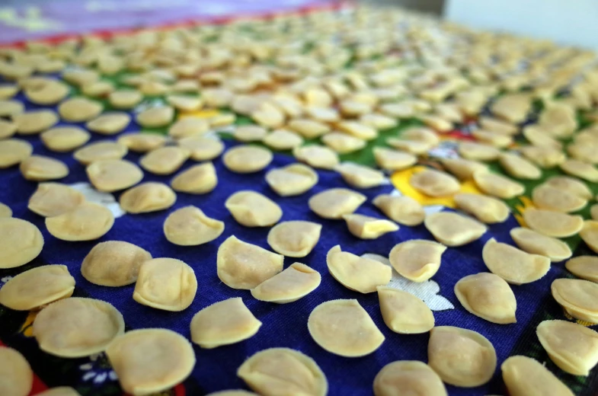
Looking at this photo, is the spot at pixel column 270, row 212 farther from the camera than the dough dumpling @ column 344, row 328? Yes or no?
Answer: yes
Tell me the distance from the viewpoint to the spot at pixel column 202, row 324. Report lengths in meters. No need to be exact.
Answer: about 0.29m
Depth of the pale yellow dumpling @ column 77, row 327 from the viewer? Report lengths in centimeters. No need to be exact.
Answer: about 28cm
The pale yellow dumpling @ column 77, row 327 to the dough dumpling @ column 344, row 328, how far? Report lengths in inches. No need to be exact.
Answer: about 5in
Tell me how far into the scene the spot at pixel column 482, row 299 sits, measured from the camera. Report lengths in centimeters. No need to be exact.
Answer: about 32cm
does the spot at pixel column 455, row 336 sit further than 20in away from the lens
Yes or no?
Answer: no
